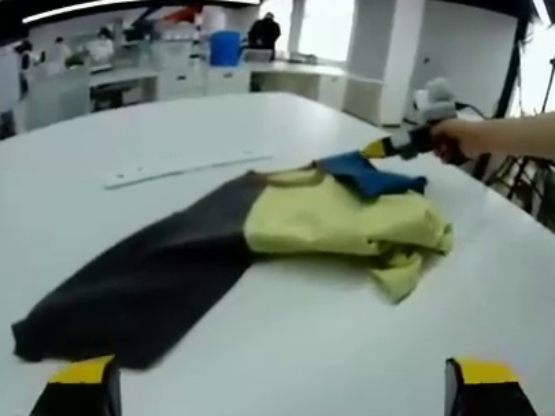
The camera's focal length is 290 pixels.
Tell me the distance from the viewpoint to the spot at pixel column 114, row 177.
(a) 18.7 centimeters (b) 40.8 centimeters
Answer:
(b) 40.8 centimeters
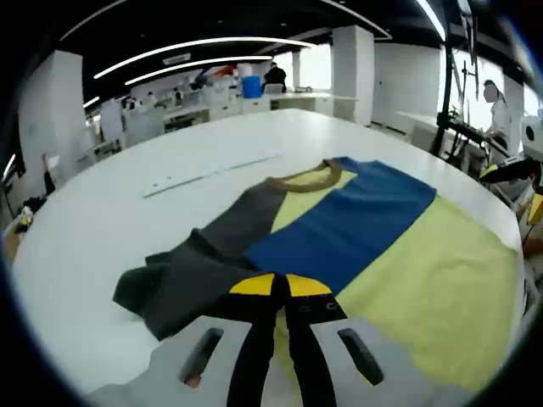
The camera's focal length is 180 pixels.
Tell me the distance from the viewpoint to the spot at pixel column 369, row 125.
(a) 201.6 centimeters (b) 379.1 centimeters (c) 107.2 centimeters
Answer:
(b) 379.1 centimeters
